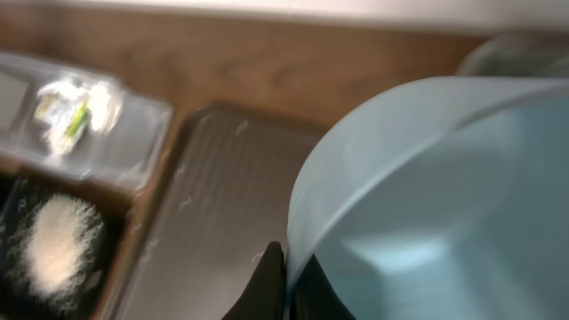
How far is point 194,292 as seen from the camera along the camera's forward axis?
15.10 inches

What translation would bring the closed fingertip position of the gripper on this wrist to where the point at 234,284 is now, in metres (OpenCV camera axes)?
(-0.061, 0.129, 0.277)

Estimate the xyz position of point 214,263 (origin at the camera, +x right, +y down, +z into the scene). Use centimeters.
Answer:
(-9.0, 14.0, 38.5)

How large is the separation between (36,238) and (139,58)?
34.4 centimetres

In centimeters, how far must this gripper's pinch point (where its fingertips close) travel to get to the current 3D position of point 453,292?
9.8

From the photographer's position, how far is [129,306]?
1.321 feet

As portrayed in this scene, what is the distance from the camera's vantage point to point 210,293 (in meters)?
0.38

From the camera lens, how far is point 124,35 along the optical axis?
1.714 ft

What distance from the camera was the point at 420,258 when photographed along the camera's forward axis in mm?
142

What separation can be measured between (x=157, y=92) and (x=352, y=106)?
314 millimetres

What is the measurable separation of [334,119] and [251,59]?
164 millimetres

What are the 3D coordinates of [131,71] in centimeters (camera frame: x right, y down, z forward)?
(-26.3, -15.2, 50.0)

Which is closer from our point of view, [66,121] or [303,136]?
[303,136]

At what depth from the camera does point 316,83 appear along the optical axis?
406 millimetres

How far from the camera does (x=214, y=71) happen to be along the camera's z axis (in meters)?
0.46

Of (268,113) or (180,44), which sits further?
(180,44)

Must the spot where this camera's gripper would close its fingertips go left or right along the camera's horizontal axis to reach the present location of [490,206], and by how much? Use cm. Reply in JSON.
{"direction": "right", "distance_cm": 9.8}

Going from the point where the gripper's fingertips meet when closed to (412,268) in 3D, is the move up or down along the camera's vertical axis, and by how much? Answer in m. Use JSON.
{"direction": "down", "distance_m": 0.020}

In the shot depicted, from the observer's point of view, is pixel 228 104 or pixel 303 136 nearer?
pixel 303 136

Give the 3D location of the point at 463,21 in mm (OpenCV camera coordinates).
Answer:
(229, -173, 360)

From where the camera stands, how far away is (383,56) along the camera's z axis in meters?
0.39

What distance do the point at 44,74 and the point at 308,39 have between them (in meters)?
0.44

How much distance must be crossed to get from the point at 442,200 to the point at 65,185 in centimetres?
55.4

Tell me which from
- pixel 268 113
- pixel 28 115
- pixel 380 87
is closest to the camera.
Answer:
pixel 380 87

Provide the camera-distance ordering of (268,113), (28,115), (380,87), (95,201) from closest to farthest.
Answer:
(380,87), (268,113), (95,201), (28,115)

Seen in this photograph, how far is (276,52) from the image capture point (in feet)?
1.42

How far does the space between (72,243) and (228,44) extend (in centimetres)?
39.9
